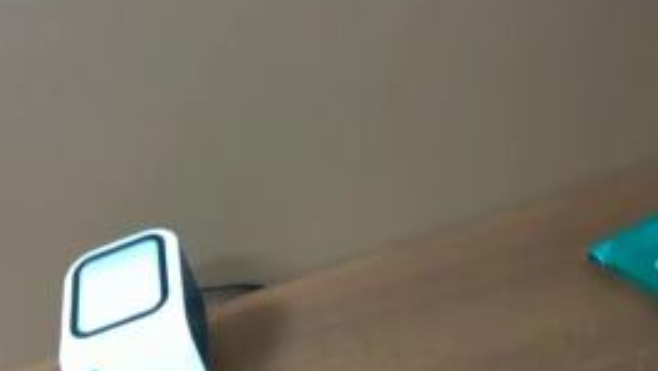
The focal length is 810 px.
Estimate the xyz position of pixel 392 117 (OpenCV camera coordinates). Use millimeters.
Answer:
(46, -48, 607)

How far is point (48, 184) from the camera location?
0.618 m

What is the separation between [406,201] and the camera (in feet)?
2.064

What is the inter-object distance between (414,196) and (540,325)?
0.187 meters

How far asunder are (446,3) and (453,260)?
0.588 feet

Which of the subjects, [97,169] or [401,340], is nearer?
[401,340]

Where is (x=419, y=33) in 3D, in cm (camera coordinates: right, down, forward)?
(6.3, -10.5, 58.7)

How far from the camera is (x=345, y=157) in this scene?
0.617 metres

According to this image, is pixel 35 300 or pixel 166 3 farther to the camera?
pixel 35 300

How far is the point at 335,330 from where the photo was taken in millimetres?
540

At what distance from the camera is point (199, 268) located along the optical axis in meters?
0.644

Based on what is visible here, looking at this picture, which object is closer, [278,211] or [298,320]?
[298,320]

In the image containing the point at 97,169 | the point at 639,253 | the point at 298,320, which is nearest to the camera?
the point at 639,253

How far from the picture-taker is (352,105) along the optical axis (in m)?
0.603

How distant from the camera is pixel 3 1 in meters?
0.572

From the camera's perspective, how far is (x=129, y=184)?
620 mm

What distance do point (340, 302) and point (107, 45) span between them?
24.9 centimetres

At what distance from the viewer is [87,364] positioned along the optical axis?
0.496 m

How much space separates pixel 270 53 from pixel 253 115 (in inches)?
1.85

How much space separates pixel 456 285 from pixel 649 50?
22.1 cm

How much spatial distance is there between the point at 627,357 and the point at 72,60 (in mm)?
421

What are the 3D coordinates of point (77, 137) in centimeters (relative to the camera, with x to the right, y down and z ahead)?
(-18.9, -3.5, 60.6)

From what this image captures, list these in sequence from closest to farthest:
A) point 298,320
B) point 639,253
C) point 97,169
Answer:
point 639,253 → point 298,320 → point 97,169
